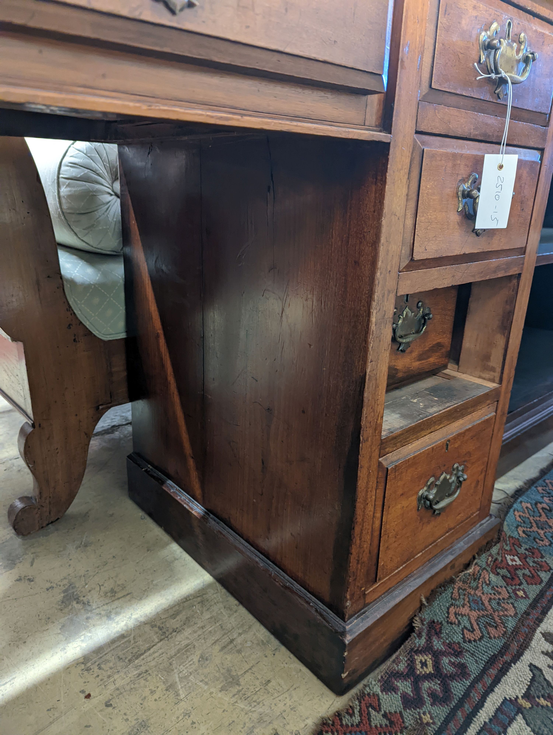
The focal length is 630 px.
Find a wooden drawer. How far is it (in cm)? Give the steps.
Location: (415, 476)
Edge pixels: (377, 578), (489, 409)
Size in pixels = √((489 - 377)² + (578 - 409)²) = 203 px
Actual size ≈ 27.1 cm
Depth = focal length · actual size / size in pixels = 630 · 27.1 / 203 = 84.1 cm
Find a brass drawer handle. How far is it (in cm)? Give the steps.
Location: (504, 56)
Edge pixels: (492, 23), (517, 84)
Size in pixels = √((517 - 492)² + (84 - 23)²) = 66 px
Actual size ≈ 7.3 cm
Depth = focal length · actual size / size in pixels = 630 · 7.3 / 66 = 69.7 cm
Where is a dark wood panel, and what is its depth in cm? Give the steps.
Location: (285, 346)
Edge pixels: (282, 137), (293, 578)
Size in pixels = √((293 - 282)² + (578 - 137)²) = 441 px
Actual size ≈ 54.4 cm
Depth = focal length · actual size / size in pixels = 630 · 54.4 / 441 = 77.7 cm
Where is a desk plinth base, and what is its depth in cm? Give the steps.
Location: (285, 595)
Edge pixels: (130, 495), (409, 628)
Size in pixels = √((409 - 130)² + (628 - 495)²) = 309 px
Actual size ≈ 42.7 cm
Depth = focal length · actual size / size in pixels = 630 · 42.7 / 309 = 87.1 cm
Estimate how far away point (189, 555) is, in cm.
103.8
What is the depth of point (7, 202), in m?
0.906
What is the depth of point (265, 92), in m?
0.541
